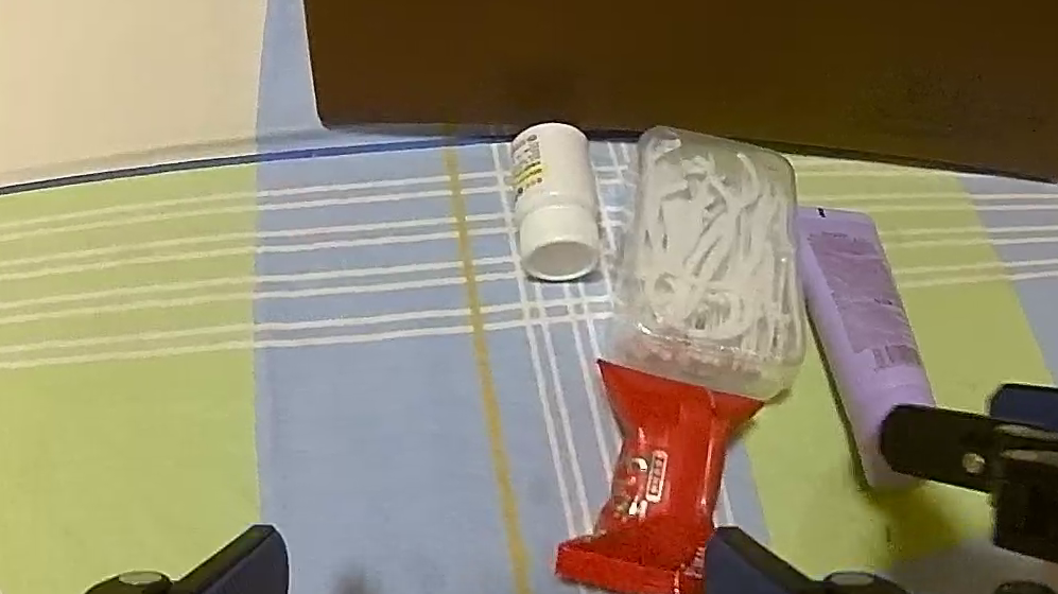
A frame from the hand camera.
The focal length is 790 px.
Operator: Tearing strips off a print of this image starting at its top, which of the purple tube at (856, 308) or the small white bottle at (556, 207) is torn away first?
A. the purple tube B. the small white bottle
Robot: B.
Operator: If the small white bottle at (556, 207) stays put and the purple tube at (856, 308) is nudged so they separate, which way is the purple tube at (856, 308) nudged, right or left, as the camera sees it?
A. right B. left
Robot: A.
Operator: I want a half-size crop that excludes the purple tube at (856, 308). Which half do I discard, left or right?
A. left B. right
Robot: B.
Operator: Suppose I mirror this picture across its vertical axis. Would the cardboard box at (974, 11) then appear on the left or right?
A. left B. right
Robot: A.
